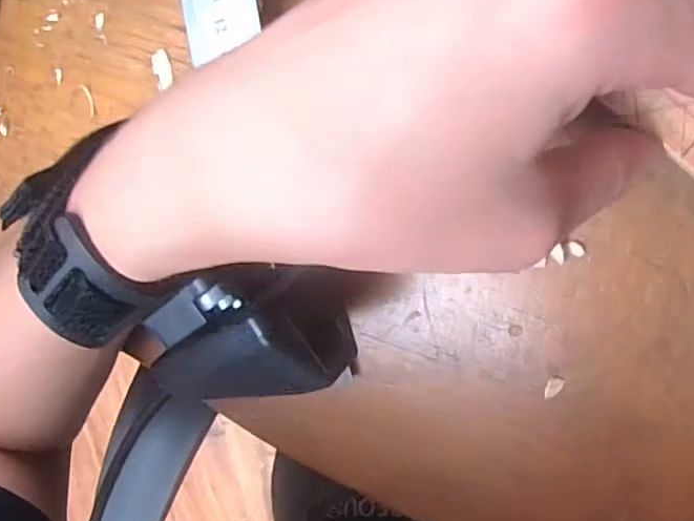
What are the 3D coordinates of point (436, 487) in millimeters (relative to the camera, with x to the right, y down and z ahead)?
(28, 79, 217)

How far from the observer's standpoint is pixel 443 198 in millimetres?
111

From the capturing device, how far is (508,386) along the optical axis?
0.199 meters

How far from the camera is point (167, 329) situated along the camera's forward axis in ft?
0.582

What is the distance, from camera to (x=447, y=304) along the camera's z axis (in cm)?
20.0

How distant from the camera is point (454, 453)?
21.2cm

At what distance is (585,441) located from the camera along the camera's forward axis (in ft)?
0.638

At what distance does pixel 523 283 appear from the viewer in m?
0.191

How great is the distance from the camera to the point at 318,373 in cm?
16.8

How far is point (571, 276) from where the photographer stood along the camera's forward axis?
18.4 cm
